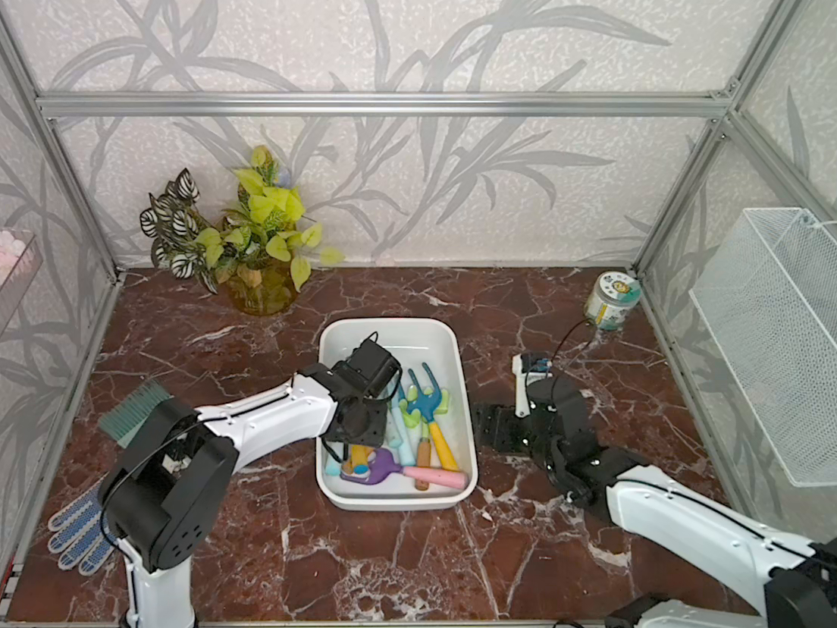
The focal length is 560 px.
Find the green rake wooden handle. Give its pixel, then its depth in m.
(413, 415), 0.971 m
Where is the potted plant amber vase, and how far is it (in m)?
(255, 255), 1.015 m
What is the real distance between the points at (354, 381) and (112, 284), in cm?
75.8
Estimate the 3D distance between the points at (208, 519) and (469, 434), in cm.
49.7
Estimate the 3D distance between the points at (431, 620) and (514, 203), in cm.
79.2
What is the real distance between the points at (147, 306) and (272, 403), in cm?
67.7
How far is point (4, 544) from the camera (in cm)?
90.1
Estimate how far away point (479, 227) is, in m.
1.203
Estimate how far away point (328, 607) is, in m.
0.800
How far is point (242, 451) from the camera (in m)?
0.528
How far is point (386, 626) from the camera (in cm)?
79.8
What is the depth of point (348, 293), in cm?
118.7
